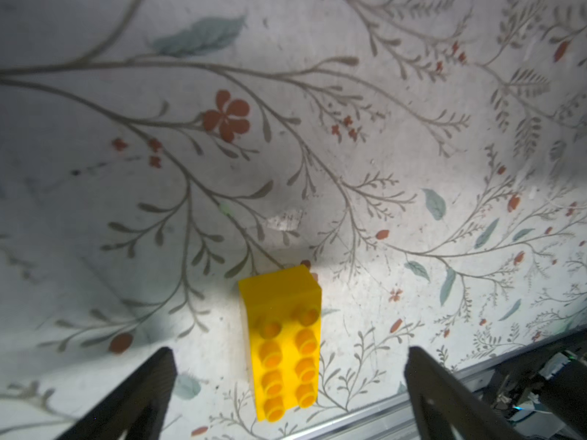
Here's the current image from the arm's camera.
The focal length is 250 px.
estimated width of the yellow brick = 30 mm
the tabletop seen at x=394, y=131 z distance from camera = 110 mm
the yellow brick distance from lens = 101 mm
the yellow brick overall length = 63 mm
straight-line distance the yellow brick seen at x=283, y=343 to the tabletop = 97 mm
